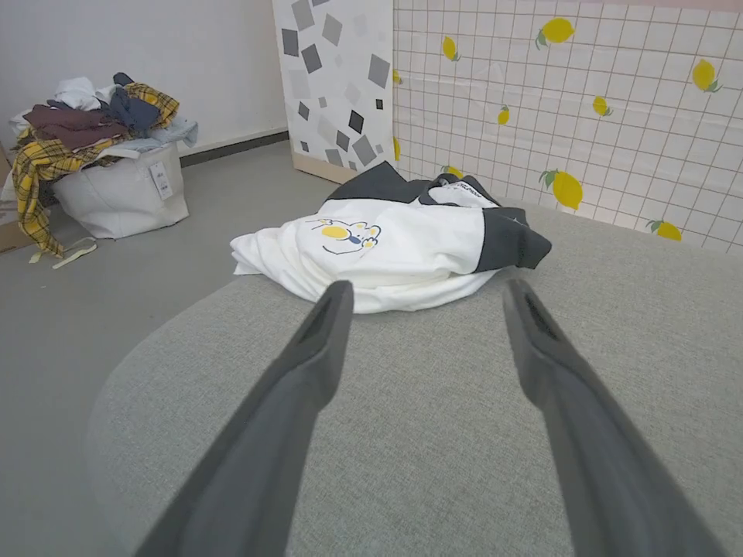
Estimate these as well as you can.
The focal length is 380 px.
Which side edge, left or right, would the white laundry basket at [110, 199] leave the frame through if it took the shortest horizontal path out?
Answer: left
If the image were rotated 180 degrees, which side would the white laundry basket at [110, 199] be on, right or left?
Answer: right
